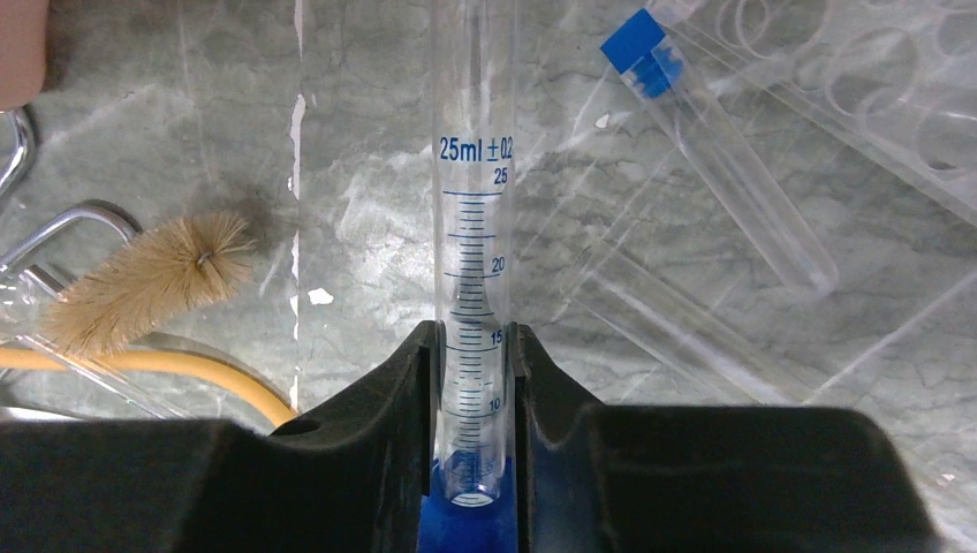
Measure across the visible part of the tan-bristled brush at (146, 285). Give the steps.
Actual size ~ 2.7 cm
Endpoints: (127, 244), (164, 321)
Size in the image = sqrt((164 - 127)**2 + (321 - 244)**2) = 85 px
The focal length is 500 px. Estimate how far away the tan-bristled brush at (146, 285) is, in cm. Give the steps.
Depth = focal length * actual size / size in the image = 500 * 2.7 / 85 = 15.9 cm
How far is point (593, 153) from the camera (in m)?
0.131
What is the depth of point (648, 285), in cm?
14.2
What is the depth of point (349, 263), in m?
0.159
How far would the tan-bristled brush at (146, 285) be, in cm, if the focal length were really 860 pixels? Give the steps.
Depth = focal length * actual size / size in the image = 860 * 2.7 / 85 = 27.3 cm
